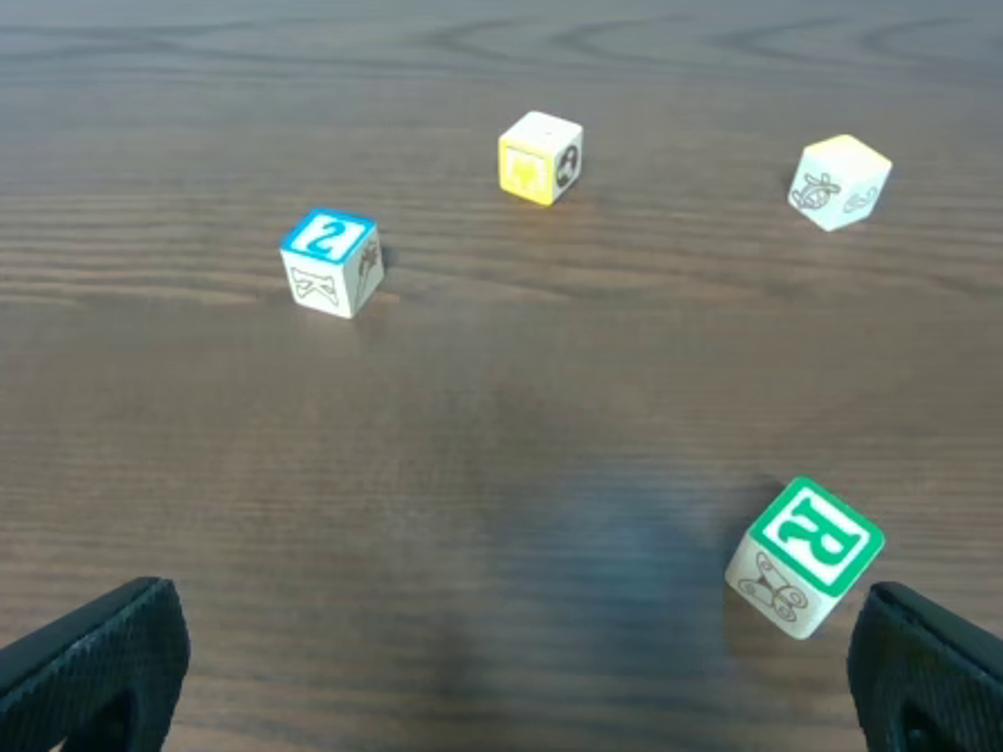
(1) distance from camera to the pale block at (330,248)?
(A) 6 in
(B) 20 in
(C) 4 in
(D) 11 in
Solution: D
